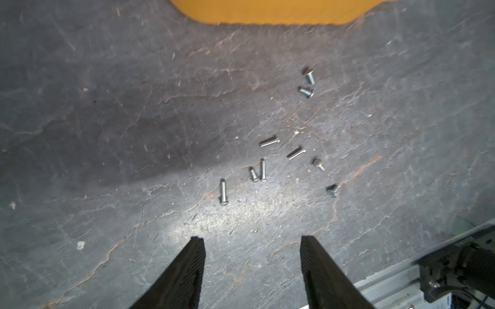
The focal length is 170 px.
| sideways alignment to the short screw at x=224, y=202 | 1.0 inches left |
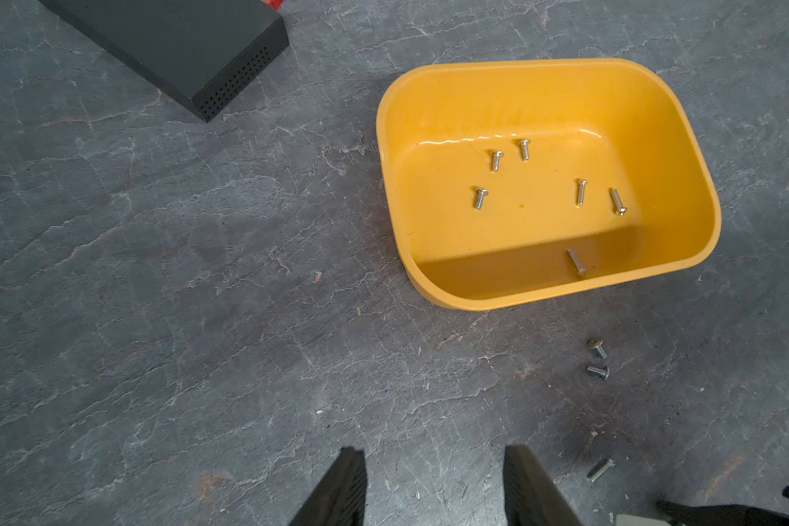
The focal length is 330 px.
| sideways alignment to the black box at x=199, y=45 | 6.8 inches left |
